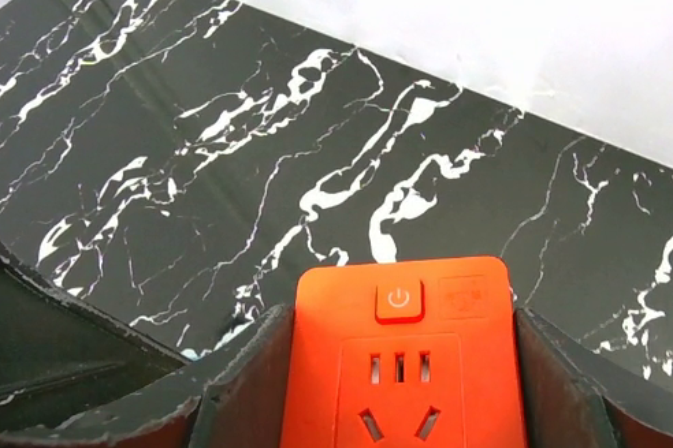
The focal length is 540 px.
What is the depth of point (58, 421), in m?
0.158
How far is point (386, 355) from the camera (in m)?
0.136
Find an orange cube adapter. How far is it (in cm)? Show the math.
Location: (405, 424)
Endpoints: (287, 389), (518, 384)
Span in pixels = √((518 − 287)² + (389 − 384)²) = 231 px
Actual span ≈ 5.7 cm
Depth = focal length × actual span / span in pixels = 540 × 5.7 / 231 = 13.3 cm
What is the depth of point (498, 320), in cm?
13.7
